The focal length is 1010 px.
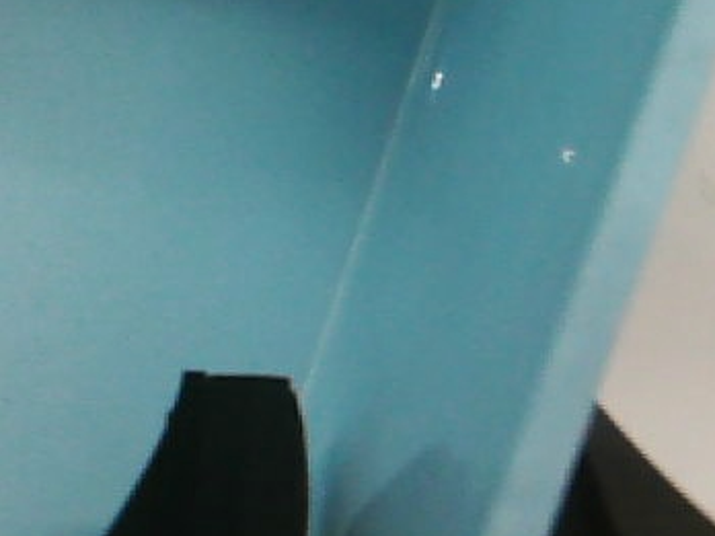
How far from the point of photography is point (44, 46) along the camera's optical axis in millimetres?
180

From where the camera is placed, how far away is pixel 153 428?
0.612 feet

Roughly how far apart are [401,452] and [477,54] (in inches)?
2.27

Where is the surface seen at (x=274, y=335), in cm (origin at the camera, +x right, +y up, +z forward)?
(-1.5, -1.2, 18.9)

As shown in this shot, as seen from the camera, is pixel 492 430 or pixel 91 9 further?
pixel 91 9

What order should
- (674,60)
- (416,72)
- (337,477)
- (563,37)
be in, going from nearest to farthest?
(674,60) < (563,37) < (337,477) < (416,72)

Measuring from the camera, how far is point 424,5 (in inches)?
6.89

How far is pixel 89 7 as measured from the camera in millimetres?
180

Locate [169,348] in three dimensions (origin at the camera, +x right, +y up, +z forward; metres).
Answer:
(-0.034, -0.014, 0.188)

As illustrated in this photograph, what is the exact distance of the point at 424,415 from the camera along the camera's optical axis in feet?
0.332

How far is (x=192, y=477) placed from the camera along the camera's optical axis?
9.4 cm

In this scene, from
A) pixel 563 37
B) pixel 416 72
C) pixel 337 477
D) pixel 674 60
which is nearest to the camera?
pixel 674 60

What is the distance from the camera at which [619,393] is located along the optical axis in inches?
8.09

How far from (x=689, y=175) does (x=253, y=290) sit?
91 millimetres

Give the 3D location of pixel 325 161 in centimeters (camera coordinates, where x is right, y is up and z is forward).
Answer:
(-0.6, 2.0, 18.7)

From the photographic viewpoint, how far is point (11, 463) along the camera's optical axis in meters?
0.188

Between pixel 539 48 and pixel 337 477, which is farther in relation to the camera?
pixel 337 477

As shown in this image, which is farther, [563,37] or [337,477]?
[337,477]

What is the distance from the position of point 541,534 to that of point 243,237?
122 mm

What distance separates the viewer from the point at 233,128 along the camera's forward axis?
185 mm
